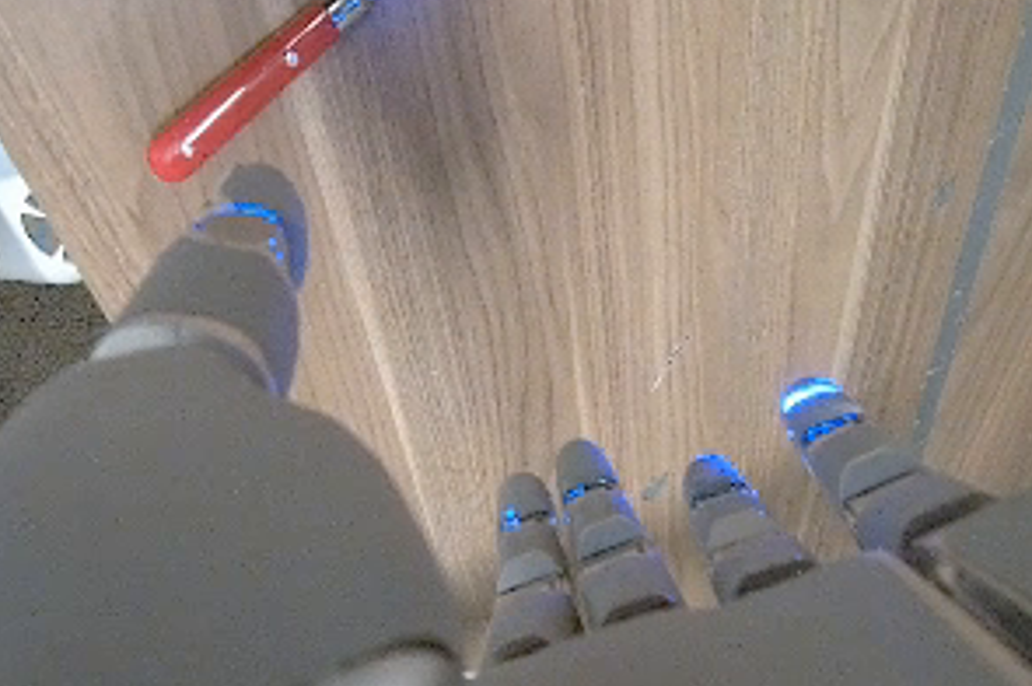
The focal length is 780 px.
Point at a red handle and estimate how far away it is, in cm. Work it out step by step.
Pixel: (264, 75)
Edge pixels: (154, 172), (327, 13)
Apparent size = sqrt((327 - 154)^2 + (172 - 13)^2) = 235 px
Actual size ≈ 8.5 cm
Depth = focal length * actual size / apparent size = 780 * 8.5 / 235 = 28.2 cm
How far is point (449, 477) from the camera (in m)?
0.471
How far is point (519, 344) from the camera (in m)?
0.421
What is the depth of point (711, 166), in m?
0.385
